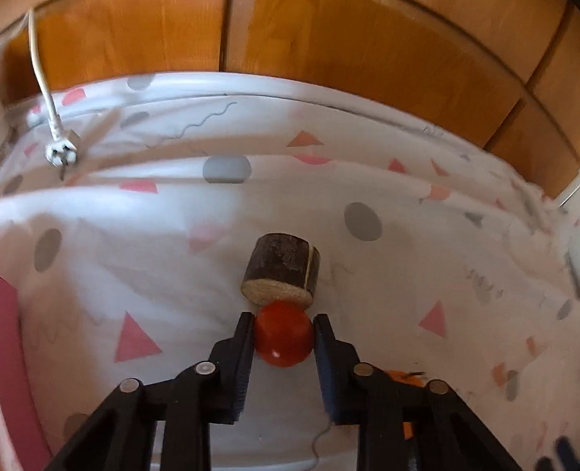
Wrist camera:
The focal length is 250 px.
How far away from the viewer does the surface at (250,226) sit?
Approximately 0.147 meters
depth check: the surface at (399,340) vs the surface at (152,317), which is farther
The surface at (399,340)
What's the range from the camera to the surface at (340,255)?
Approximately 0.155 meters
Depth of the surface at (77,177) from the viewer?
Approximately 0.129 meters
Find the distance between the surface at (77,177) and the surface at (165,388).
Approximately 0.157 meters
